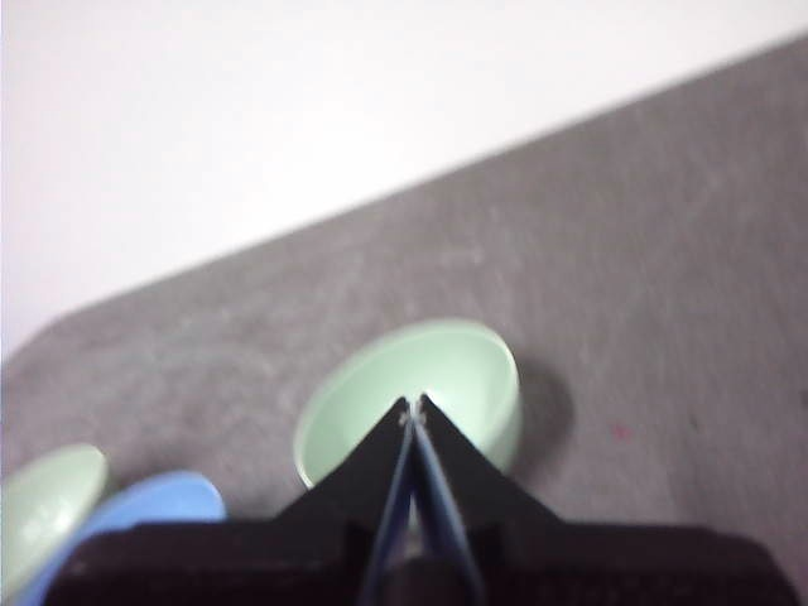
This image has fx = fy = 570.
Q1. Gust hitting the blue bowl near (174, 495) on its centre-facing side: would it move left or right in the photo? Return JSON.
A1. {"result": "left"}

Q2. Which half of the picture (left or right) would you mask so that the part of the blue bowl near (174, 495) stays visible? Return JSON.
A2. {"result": "right"}

